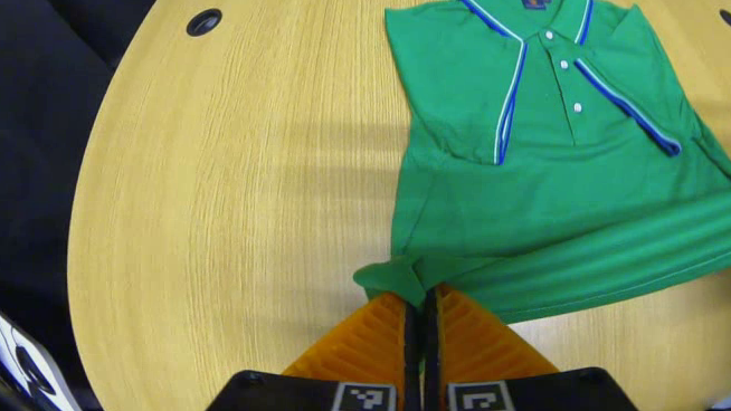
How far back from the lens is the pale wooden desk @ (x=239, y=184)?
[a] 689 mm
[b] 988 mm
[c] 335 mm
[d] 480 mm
[c] 335 mm
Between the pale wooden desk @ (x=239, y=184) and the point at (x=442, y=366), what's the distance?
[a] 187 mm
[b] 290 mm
[b] 290 mm
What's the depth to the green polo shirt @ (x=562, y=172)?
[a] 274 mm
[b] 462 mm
[a] 274 mm
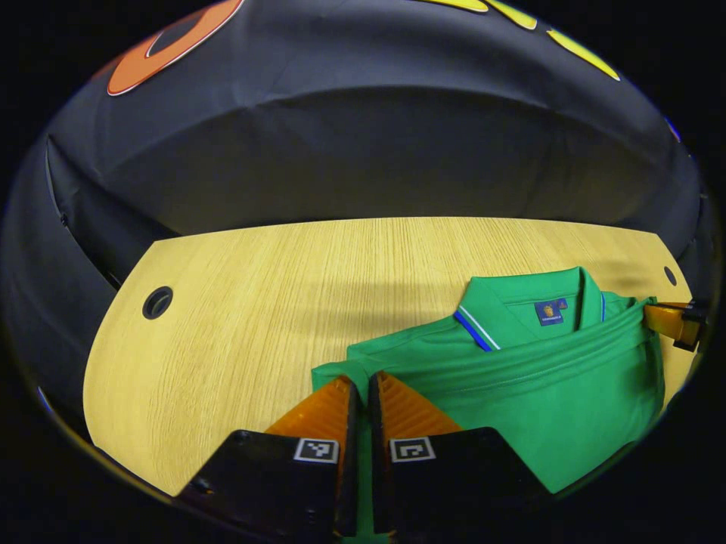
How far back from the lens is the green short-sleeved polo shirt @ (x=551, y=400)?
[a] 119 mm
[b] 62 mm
[a] 119 mm
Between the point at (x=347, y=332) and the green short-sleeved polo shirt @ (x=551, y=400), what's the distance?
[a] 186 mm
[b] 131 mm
[a] 186 mm
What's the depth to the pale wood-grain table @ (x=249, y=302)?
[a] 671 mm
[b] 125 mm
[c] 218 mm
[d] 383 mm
[c] 218 mm
